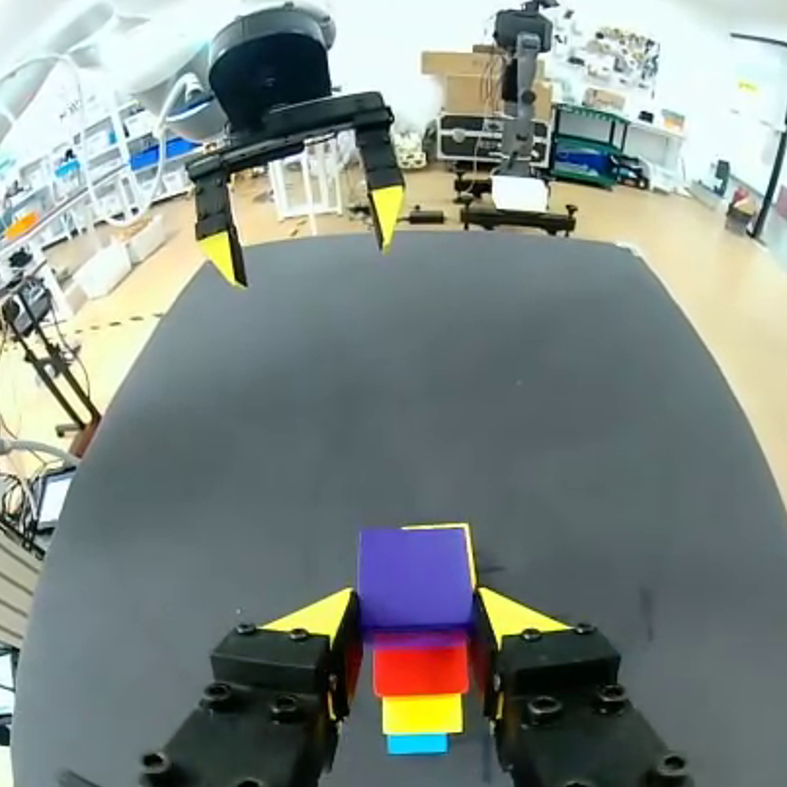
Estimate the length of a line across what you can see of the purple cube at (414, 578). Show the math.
Actual span ~ 3.0 cm
Opposite edges: (357, 580), (469, 577)
Apparent span = sqrt((469 - 357)**2 + (580 - 577)**2) = 112 px
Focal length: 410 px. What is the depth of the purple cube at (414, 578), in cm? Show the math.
Depth = focal length * actual span / apparent span = 410 * 3.0 / 112 = 11.0 cm
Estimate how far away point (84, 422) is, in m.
1.28
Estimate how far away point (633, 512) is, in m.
0.28
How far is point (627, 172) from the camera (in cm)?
305.5
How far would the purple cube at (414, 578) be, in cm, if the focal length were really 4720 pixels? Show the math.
Depth = focal length * actual span / apparent span = 4720 * 3.0 / 112 = 126.4 cm
